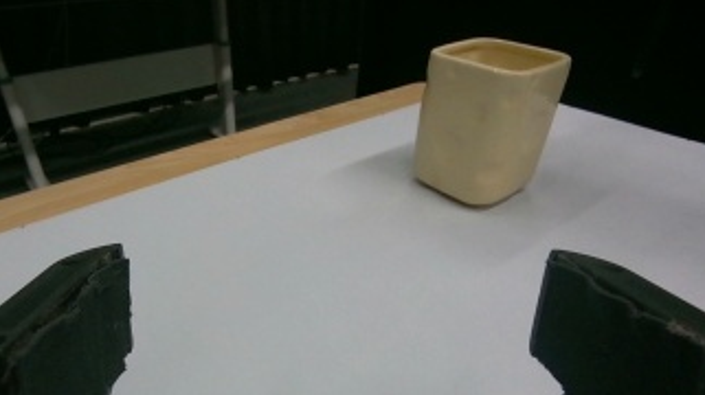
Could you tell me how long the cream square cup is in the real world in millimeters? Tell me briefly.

I'd say 140 mm.

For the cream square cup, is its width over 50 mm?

Yes.

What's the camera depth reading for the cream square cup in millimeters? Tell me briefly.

Approximately 327 mm.

